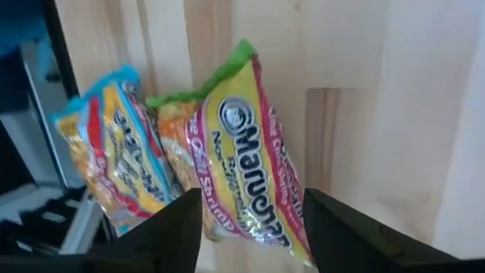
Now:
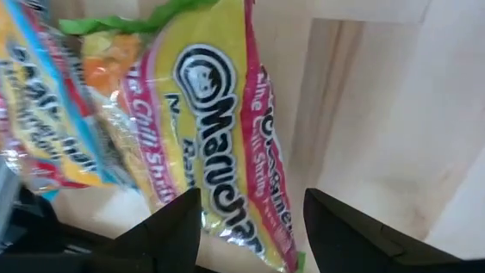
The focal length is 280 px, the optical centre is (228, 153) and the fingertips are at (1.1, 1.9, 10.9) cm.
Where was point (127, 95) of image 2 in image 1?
[188, 136]
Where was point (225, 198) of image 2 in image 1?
[260, 205]
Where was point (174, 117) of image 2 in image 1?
[218, 147]
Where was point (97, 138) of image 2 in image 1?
[166, 173]
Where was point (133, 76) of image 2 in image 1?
[192, 123]
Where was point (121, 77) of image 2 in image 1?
[185, 125]
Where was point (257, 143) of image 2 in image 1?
[278, 160]
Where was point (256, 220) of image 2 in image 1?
[283, 221]
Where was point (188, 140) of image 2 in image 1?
[229, 157]
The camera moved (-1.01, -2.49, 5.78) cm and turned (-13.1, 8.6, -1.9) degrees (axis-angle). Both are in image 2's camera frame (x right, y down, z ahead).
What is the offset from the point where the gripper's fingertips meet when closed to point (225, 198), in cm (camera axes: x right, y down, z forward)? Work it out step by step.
In image 1: (260, 205)
Lens distortion: small
Corrected for the turn = (260, 205) rotated by (13.1, -8.6, 1.9) degrees = (217, 140)
Parallax in y = 140 - 198 = -58 px
Pixels from centre = 140 - 153 = -13 px
Depth = (focal length × move down - pixels from centre × move ahead) / parallax = (280 × (-2.49) - (-13) × 5.78) / (-58) = (-697.2 - (-75.14)) / (-58) = -622.06 / (-58) = 10.7 cm
Right of the camera = (x - centre x) × depth / focal length = (225 - 228) × 10.7 / 280 = -0.1 cm
Down from the camera = (y - centre y) × depth / focal length = (198 - 153) × 10.7 / 280 = 1.7 cm
From the fingertips = (right, down, depth) - fingertips = (-0.1, 1.7, 10.7) - (1.1, 1.9, 10.9) = (-1.2, -0.2, -0.2) cm
Is that point where the fingertips would close? yes
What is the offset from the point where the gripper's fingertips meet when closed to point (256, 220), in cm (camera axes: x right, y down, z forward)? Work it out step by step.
In image 1: (283, 221)
Lens distortion: small
Corrected for the turn = (283, 221) rotated by (13.1, -8.6, 1.9) degrees = (238, 156)
Parallax in y = 156 - 220 = -64 px
Pixels from centre = 156 - 153 = 3 px
Depth = (focal length × move down - pixels from centre × move ahead) / parallax = (280 × (-2.49) - 3 × 5.78) / (-64) = (-697.2 - 17.34) / (-64) = -714.54 / (-64) = 11.2 cm
Right of the camera = (x - centre x) × depth / focal length = (256 - 228) × 11.2 / 280 = 1.1 cm
Down from the camera = (y - centre y) × depth / focal length = (220 - 153) × 11.2 / 280 = 2.7 cm
From the fingertips = (right, down, depth) - fingertips = (1.1, 2.7, 11.2) - (1.1, 1.9, 10.9) = (0.0, 0.8, 0.3) cm
Is that point where the fingertips would close? yes
